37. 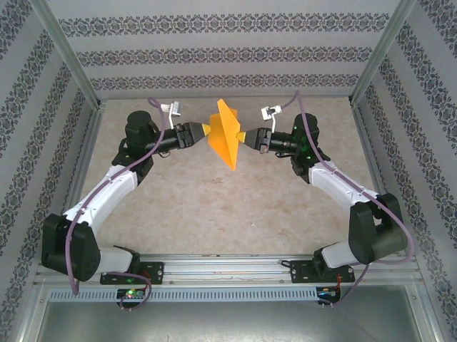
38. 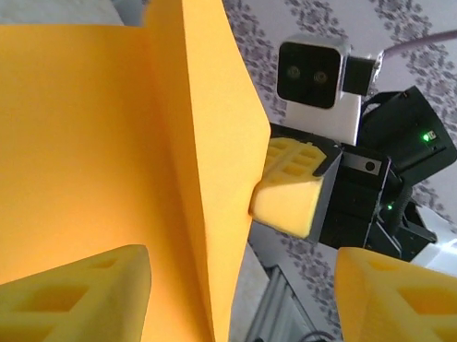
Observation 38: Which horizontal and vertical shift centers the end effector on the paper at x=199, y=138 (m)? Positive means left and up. (+0.016, +0.011)
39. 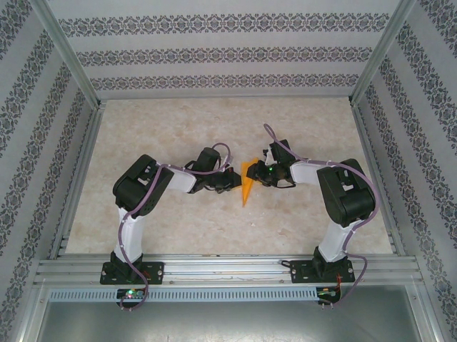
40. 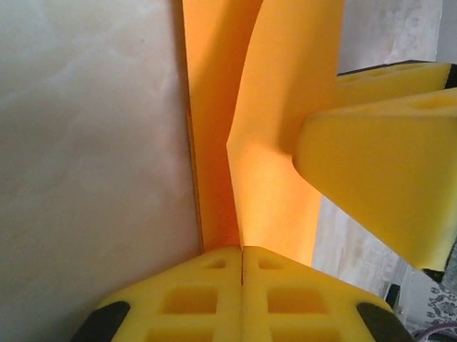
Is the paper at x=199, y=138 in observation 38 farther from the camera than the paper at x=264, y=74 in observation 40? yes
